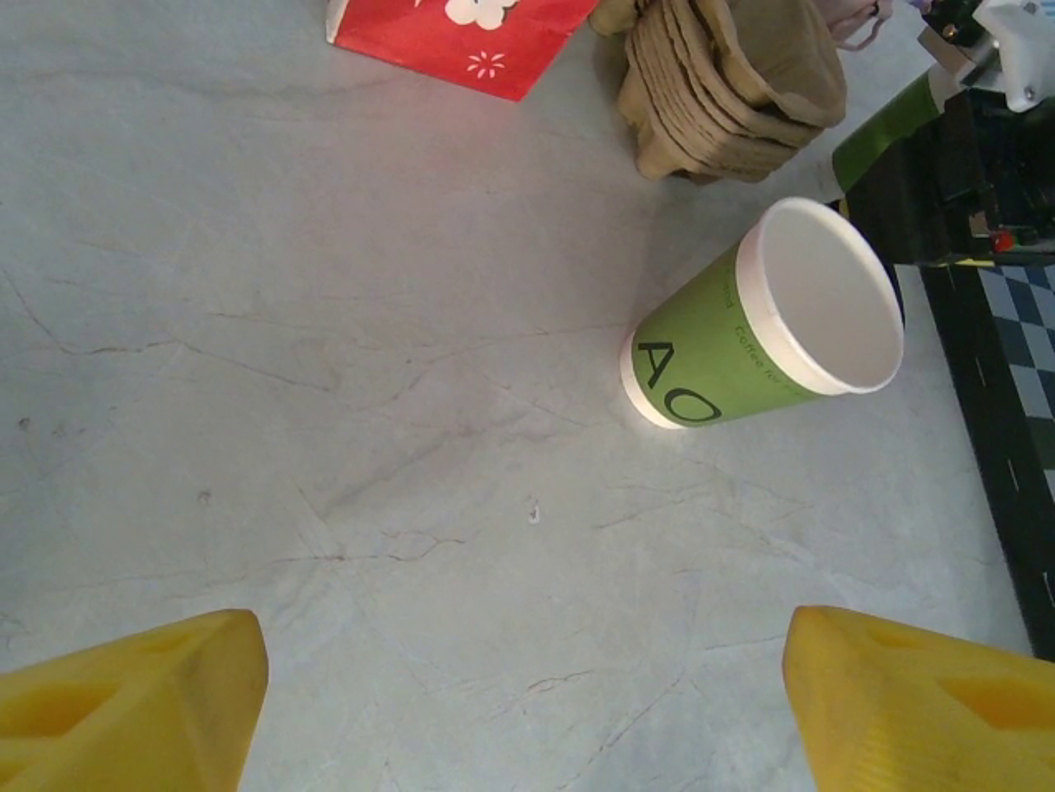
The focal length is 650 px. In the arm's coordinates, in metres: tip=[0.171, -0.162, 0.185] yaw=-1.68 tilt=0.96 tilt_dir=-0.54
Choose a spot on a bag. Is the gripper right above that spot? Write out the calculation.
Bag: pixel (485, 45)
Going straight down, the gripper lands at: (280, 655)
Error right in the picture ~ 0.055 m
Error up in the picture ~ 0.287 m
Picture right, in the arm's axes = (cos(yaw), sin(yaw)) = (cos(-1.68), sin(-1.68)) = (-0.109, -0.994)
Picture up, in the arm's axes = (-sin(yaw), cos(yaw)) = (0.994, -0.109)
Move = error right * picture right + error up * picture up = 0.055 * (-0.109, -0.994) + 0.287 * (0.994, -0.109) = (0.279, -0.086) m
Target = tip + move = (0.171, -0.162) + (0.279, -0.086) = (0.450, -0.248) m
Length of the move = sqrt(0.279**2 + (-0.086)**2) = 0.292 m
Lined up (within 0.02 m)? 0.292 >= 0.02, so no
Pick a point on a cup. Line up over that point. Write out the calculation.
Cup: pixel (719, 367)
Going straight down, the gripper lands at: (280, 655)
Error right in the picture ~ 0.151 m
Error up in the picture ~ 0.114 m
Picture right, in the arm's axes = (cos(yaw), sin(yaw)) = (cos(-1.68), sin(-1.68)) = (-0.109, -0.994)
Picture up, in the arm's axes = (-sin(yaw), cos(yaw)) = (0.994, -0.109)
Move = error right * picture right + error up * picture up = 0.151 * (-0.109, -0.994) + 0.114 * (0.994, -0.109) = (0.097, -0.163) m
Target = tip + move = (0.171, -0.162) + (0.097, -0.163) = (0.268, -0.325) m
Length of the move = sqrt(0.097**2 + (-0.163)**2) = 0.190 m
Already lined up (within 0.02 m)? 0.190 >= 0.02, so no
